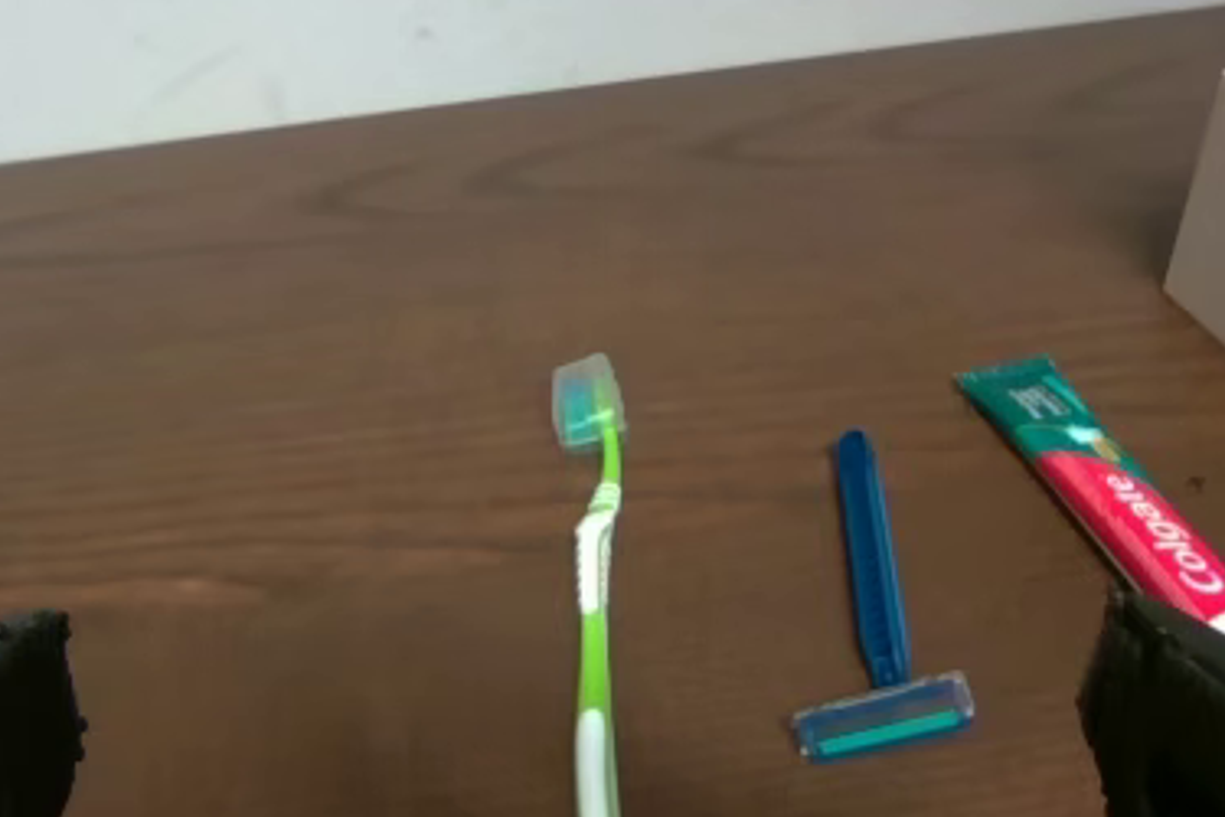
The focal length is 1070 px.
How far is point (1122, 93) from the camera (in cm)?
56.2
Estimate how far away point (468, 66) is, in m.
0.610
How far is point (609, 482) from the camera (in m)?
0.347
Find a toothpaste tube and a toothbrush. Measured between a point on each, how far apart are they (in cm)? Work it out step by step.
Toothpaste tube: pixel (1020, 393), depth ~ 35.1 cm
Toothbrush: pixel (586, 383), depth ~ 37.3 cm
Offset across the image ~ 14.3 cm
Depth offset = 37.3 - 35.1 = 2.2 cm
Straight-line distance = sqrt(offset across the image**2 + depth offset**2) = sqrt(14.3**2 + 2.2**2) = 14.5 cm
